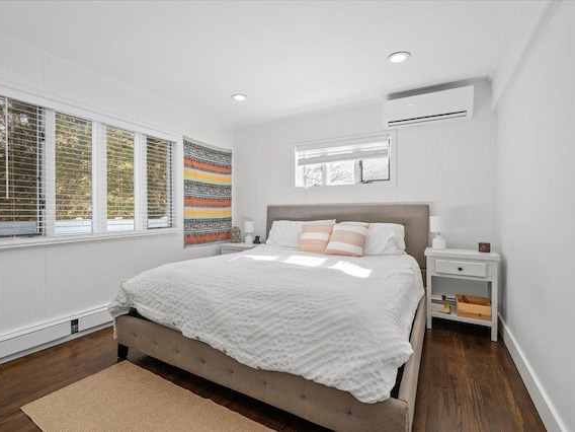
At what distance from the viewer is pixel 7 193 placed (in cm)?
213

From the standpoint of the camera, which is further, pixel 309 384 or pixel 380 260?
pixel 380 260

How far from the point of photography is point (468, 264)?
264cm

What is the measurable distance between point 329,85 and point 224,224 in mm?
2442

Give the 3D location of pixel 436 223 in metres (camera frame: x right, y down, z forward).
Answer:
(1.52, 0.08, 2.94)

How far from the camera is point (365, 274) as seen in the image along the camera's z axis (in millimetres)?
2037

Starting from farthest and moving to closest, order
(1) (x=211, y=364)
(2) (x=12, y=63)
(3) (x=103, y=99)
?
1. (3) (x=103, y=99)
2. (2) (x=12, y=63)
3. (1) (x=211, y=364)

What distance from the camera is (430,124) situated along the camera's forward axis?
10.5 ft

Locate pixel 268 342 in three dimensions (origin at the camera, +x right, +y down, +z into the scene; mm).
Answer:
(-97, 645, 1447)

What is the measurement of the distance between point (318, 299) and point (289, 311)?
17 cm

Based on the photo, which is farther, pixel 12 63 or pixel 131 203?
pixel 131 203

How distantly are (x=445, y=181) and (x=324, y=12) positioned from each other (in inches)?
85.8

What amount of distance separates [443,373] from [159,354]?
6.46 feet

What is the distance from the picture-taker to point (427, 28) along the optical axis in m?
2.10

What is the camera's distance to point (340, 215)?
11.9 ft

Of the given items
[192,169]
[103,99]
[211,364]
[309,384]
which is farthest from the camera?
[192,169]

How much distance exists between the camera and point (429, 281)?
277 centimetres

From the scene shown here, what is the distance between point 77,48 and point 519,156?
139 inches

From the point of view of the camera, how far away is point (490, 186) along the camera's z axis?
2989mm

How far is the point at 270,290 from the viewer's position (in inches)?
64.4

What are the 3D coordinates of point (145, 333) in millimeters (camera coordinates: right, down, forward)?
(-998, 820, 1955)

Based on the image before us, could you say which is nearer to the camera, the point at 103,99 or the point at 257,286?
the point at 257,286

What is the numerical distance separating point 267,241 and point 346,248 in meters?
1.19
